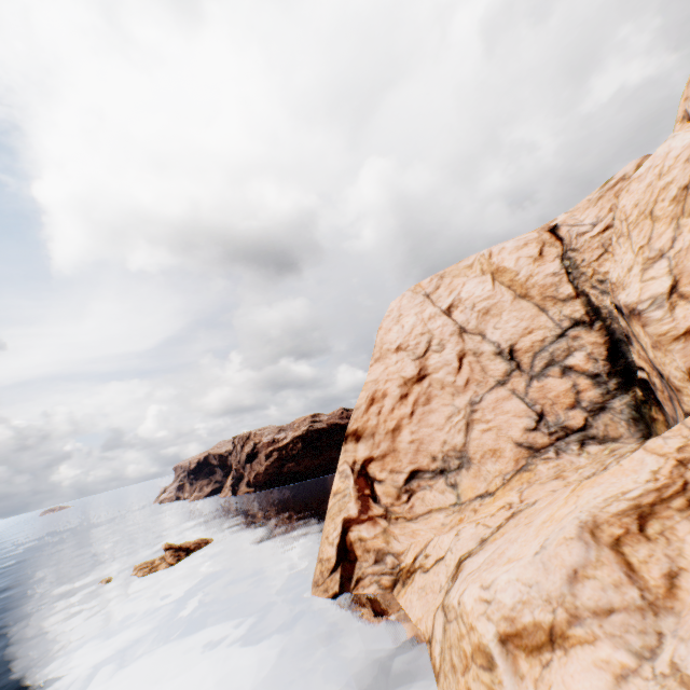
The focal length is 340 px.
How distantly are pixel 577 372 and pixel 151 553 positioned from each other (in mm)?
61756

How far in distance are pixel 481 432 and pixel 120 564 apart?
55.1 metres

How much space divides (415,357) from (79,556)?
237ft

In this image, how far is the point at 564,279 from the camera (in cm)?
2984

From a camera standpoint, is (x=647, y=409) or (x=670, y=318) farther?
(x=647, y=409)

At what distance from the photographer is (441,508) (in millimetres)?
31188

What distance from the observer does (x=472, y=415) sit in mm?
32625

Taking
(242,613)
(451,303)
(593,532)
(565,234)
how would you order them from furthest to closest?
(451,303), (565,234), (242,613), (593,532)

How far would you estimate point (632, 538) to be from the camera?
1158 centimetres

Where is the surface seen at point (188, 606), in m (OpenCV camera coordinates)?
(-13.90, 23.16, 30.56)

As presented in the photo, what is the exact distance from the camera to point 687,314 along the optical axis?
16.5 metres

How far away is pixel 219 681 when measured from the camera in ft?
64.2

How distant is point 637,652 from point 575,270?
27.3m

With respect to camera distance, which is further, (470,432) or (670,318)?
(470,432)

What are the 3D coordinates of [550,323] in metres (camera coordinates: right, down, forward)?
(18.13, -1.86, 30.45)

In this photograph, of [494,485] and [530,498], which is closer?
[530,498]

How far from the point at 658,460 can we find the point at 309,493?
2501 inches

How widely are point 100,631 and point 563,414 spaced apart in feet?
142

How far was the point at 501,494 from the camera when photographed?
26734mm

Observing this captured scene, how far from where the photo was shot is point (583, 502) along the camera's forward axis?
13.8 metres

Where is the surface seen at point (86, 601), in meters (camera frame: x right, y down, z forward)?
(-28.89, 28.64, 38.59)

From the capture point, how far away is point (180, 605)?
3119 cm

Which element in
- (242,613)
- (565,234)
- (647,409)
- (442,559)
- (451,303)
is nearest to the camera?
(442,559)
